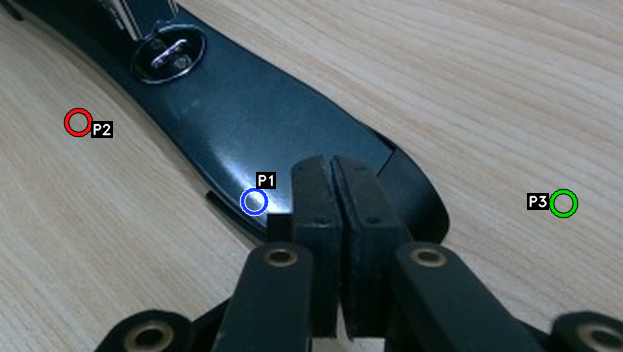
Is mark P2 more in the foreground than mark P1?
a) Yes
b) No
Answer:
b
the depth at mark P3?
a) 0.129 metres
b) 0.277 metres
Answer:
a
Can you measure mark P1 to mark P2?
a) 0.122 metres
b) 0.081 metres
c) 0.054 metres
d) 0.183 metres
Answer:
b
